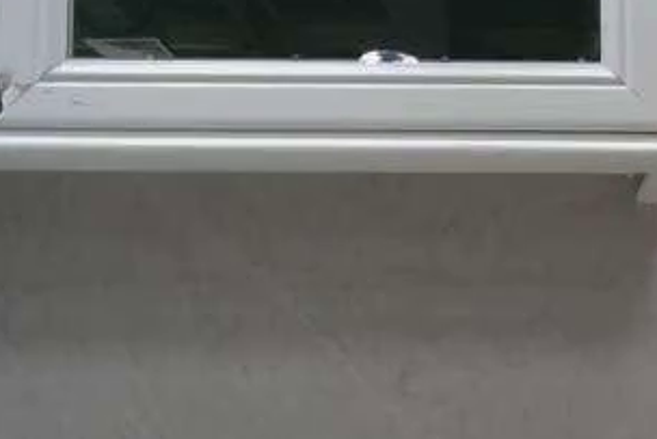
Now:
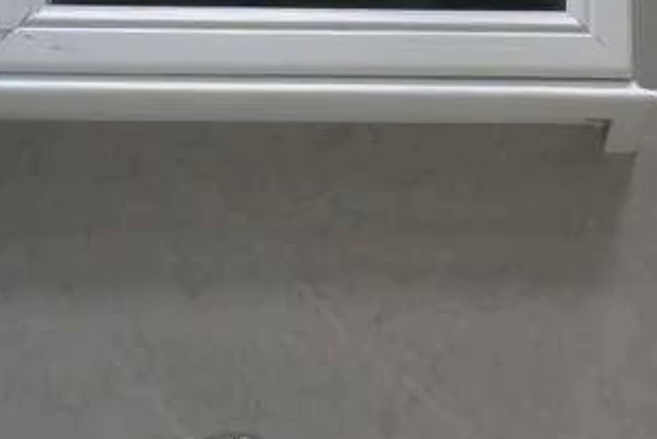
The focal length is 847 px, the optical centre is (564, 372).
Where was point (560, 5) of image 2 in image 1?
[595, 55]
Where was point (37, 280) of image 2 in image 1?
[52, 335]
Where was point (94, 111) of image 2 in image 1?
[113, 166]
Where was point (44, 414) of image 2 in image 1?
out of view
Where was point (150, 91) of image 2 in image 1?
[172, 147]
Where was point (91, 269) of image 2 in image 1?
[108, 323]
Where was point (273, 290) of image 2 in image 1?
[295, 346]
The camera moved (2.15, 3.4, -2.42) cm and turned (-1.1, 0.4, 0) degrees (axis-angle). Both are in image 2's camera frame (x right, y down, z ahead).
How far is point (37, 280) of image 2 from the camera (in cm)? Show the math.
In image 1: (52, 335)
Lens distortion: too large to triangulate
Depth by eye ~ 70.7 cm
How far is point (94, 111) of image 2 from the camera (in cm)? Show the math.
In image 1: (113, 166)
Lens distortion: too large to triangulate
Depth by eye ~ 62.5 cm
